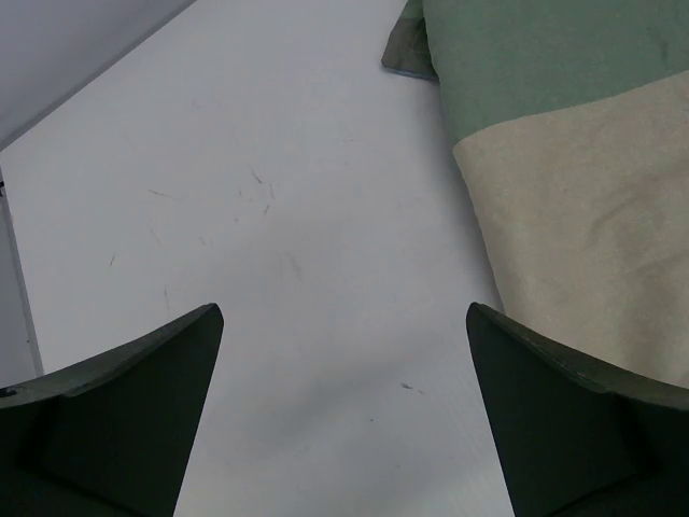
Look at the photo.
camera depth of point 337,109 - 0.349 m.
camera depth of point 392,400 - 0.284 m.
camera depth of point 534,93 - 0.257 m.
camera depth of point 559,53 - 0.261 m.
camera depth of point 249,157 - 0.366 m.
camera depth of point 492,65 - 0.262 m.
